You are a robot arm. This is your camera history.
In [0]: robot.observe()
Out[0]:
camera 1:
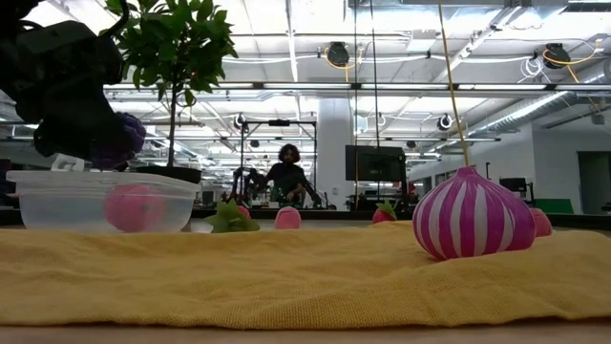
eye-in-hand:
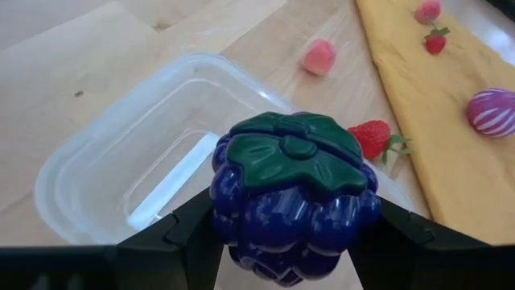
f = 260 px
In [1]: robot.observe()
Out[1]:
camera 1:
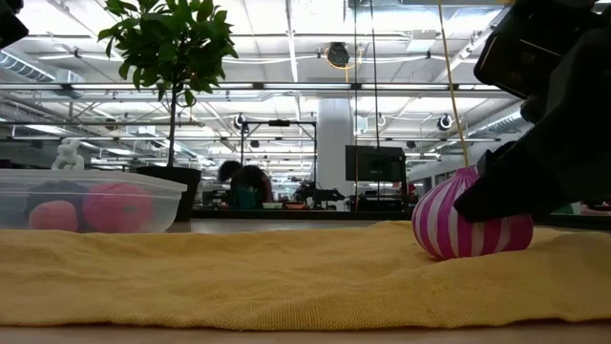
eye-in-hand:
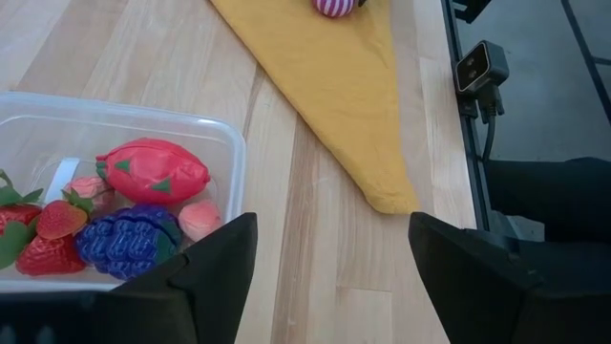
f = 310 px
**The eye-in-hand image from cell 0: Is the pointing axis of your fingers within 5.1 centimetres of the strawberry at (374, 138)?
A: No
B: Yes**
A

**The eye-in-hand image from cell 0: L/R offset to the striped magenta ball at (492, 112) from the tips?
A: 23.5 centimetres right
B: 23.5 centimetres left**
A

